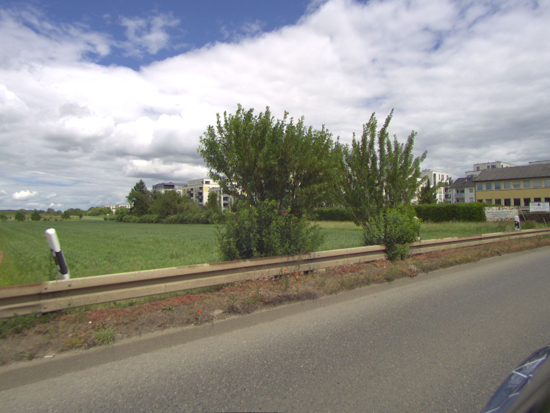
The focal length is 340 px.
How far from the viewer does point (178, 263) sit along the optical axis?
49.4 ft

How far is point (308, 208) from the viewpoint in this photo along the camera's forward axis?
704cm

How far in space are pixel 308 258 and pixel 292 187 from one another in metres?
9.72

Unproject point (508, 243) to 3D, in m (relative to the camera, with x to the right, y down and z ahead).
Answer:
(7.57, 1.15, 11.77)

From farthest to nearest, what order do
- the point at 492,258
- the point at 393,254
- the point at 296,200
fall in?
the point at 492,258 → the point at 393,254 → the point at 296,200

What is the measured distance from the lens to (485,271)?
329 inches

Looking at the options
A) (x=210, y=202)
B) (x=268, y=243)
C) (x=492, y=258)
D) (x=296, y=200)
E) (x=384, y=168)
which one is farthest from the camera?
(x=492, y=258)

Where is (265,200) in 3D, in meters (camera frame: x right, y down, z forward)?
(-0.17, -0.10, 6.10)

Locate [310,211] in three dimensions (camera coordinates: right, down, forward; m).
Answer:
(0.68, 0.10, 6.69)

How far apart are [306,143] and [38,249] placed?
23.6 metres

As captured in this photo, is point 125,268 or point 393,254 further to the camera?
point 125,268

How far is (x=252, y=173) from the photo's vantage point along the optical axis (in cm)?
594

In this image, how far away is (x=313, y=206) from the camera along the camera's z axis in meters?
7.16

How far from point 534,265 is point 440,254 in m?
2.60

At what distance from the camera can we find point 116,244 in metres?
25.7

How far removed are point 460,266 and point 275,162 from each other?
5.51 metres

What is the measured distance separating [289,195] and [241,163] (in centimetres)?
101

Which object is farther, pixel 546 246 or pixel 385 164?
pixel 546 246

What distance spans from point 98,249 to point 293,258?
15138 millimetres

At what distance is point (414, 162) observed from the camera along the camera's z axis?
9074 mm

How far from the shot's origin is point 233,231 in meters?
5.83

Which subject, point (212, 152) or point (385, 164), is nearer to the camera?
point (212, 152)

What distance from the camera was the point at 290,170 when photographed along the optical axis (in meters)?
6.16
